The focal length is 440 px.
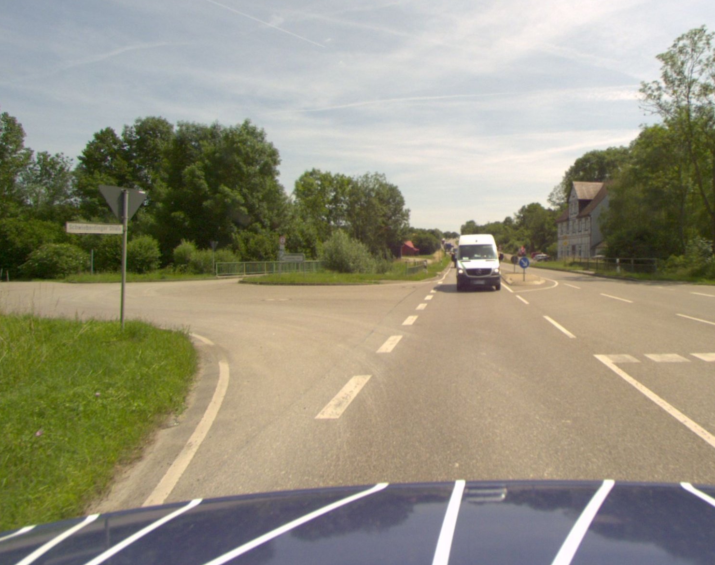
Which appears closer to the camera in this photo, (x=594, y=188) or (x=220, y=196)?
(x=220, y=196)

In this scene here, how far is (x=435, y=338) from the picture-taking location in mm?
9052

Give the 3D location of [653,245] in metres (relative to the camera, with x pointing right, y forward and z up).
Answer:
(22.89, 29.66, 2.79)

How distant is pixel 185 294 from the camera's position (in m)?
22.2

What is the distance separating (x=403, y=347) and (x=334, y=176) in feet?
167

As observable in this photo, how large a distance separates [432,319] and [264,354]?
15.5 feet

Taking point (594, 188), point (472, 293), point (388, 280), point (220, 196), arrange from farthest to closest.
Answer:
point (594, 188) → point (220, 196) → point (388, 280) → point (472, 293)

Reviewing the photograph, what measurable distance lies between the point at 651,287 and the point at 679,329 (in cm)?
1252

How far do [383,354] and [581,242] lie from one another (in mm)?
68500

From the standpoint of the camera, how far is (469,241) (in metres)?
20.8

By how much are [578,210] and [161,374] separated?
238 feet

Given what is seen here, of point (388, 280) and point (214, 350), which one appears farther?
point (388, 280)

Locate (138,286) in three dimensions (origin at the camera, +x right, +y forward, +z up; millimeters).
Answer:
(-11768, 28715, -153)

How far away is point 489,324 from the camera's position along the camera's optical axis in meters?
10.4

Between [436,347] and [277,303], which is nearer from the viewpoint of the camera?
[436,347]

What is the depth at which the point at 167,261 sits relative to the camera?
43316mm

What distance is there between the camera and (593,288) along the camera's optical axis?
1842 centimetres

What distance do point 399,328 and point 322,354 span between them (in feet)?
9.45

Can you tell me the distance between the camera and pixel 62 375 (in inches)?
284

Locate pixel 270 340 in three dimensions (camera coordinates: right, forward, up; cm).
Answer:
(-165, 990, -119)

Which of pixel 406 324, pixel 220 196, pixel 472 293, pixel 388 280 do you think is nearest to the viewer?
pixel 406 324

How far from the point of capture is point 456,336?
9.06m

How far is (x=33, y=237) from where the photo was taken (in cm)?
4823
